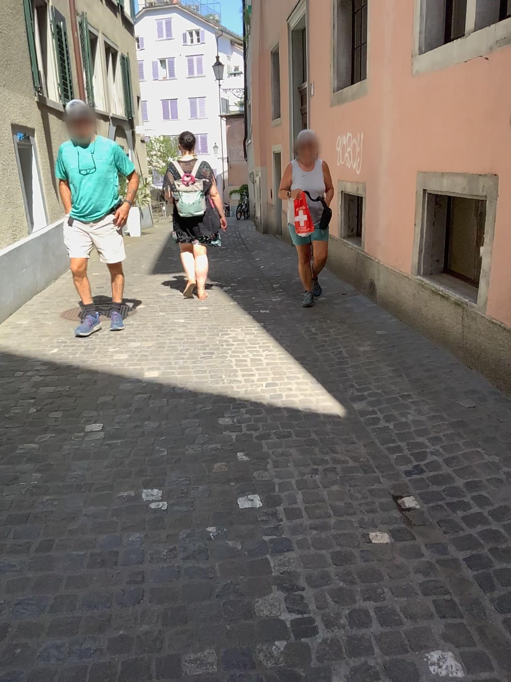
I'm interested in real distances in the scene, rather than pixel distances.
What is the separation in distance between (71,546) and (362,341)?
110 inches

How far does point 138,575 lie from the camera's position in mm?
1952

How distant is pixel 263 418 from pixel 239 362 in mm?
931

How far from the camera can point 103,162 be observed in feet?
14.9

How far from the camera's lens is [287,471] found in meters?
2.62

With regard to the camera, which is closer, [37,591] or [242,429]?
[37,591]

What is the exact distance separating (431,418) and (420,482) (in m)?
0.62

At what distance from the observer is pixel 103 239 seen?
4809 millimetres

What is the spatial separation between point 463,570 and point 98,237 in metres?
3.84

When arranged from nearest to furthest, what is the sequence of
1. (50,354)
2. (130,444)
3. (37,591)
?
(37,591) < (130,444) < (50,354)

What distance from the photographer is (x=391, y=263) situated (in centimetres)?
470

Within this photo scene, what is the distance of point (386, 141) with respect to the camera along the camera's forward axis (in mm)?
4707

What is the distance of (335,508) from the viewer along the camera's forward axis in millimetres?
2346

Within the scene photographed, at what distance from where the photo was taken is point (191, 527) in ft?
7.27

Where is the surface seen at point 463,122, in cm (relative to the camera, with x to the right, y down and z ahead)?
(126, -132, 348)

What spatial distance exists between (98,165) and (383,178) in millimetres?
2331

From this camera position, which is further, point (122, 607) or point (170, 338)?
point (170, 338)

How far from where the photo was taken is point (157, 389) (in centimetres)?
358

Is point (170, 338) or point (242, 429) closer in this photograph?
point (242, 429)

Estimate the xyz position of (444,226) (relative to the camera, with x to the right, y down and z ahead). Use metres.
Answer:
(1.49, -0.89, 4.50)

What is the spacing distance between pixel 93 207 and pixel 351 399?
260 cm

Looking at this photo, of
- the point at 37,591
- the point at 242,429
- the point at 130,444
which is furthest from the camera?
the point at 242,429

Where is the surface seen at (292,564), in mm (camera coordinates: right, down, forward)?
(128, 800, 2020)
